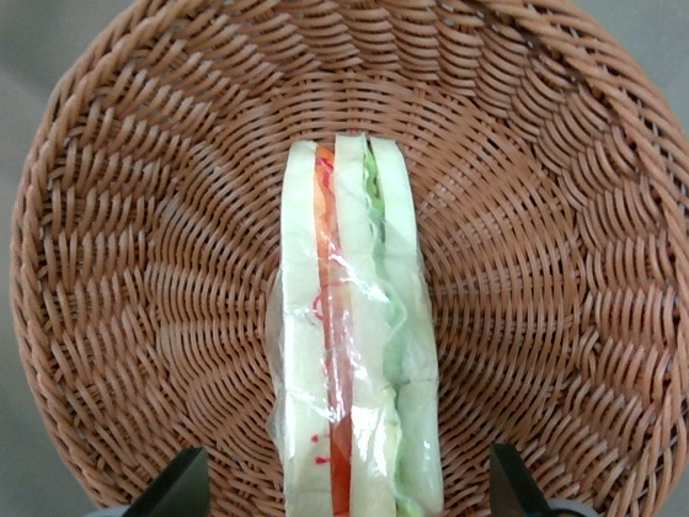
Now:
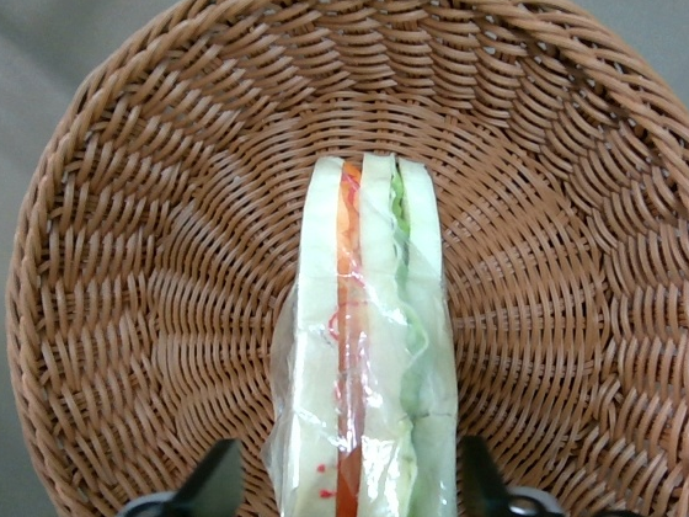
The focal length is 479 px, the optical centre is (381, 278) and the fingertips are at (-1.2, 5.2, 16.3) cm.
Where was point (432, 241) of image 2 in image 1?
[406, 217]
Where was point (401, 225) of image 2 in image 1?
[376, 205]
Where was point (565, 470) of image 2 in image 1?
[552, 418]
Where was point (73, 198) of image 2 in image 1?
[61, 204]
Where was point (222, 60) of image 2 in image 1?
[187, 55]
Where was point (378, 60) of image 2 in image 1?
[341, 40]
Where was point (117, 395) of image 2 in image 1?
[128, 385]
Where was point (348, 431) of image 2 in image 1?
[337, 403]
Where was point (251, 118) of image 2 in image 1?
[224, 108]
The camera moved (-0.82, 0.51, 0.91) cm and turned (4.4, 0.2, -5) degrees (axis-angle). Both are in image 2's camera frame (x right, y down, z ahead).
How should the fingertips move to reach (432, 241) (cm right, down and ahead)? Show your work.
Same point in image 1: (406, 217)
Lens distortion: small
With the camera's turn undone = (406, 217) rotated by (-4.4, -0.2, 5) degrees = (408, 256)
Parallax in x = 408 - 432 = -24 px
Pixels from centre = 408 - 381 = 27 px
Depth = (focal length * move right - pixels from centre * move ahead) / parallax = (479 * (-0.82) - 27 * 0.91) / (-24) = (-392.78 - 24.57) / (-24) = -417.35 / (-24) = 17.4 cm
Right of the camera = (x - centre x) * depth / focal length = (432 - 381) * 17.4 / 479 = 1.9 cm
Down from the camera = (y - centre y) * depth / focal length = (241 - 278) * 17.4 / 479 = -1.3 cm
From the fingertips = (right, down, depth) - fingertips = (1.9, -1.3, 17.4) - (-1.2, 5.2, 16.3) = (3.1, -6.5, 1.1) cm
Would the fingertips close on that exact spot? no
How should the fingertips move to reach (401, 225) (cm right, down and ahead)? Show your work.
Same point in image 1: (376, 205)
Lens distortion: small
With the camera's turn undone = (376, 205) rotated by (-4.4, -0.2, 5) degrees = (379, 242)
Parallax in x = 379 - 401 = -22 px
Pixels from centre = 379 - 381 = -2 px
Depth = (focal length * move right - pixels from centre * move ahead) / parallax = (479 * (-0.82) - (-2) * 0.91) / (-22) = (-392.78 - (-1.82)) / (-22) = -390.96 / (-22) = 17.8 cm
Right of the camera = (x - centre x) * depth / focal length = (401 - 381) * 17.8 / 479 = 0.7 cm
Down from the camera = (y - centre y) * depth / focal length = (225 - 278) * 17.8 / 479 = -2.0 cm
From the fingertips = (right, down, depth) - fingertips = (0.7, -2.0, 17.8) - (-1.2, 5.2, 16.3) = (1.9, -7.2, 1.5) cm
Would the fingertips close on that exact spot? no
